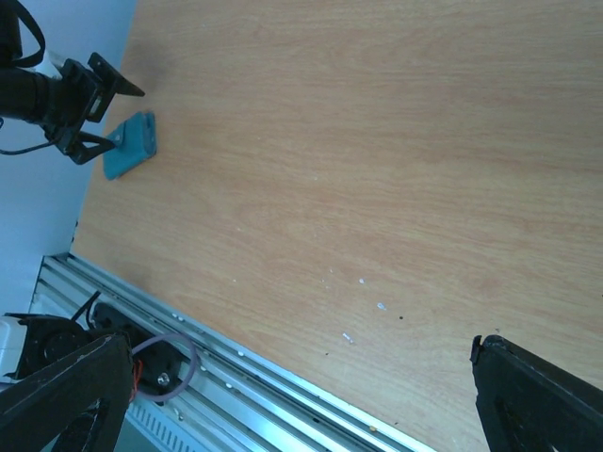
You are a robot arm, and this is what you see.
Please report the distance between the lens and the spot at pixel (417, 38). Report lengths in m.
about 0.353 m
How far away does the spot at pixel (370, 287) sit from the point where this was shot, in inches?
about 13.6 in
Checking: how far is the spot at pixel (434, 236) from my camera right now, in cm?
about 32.0 cm
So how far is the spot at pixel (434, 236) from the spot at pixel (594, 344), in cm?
about 13.1 cm
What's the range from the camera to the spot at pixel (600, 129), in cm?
about 26.8 cm
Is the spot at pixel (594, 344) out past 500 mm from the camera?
no
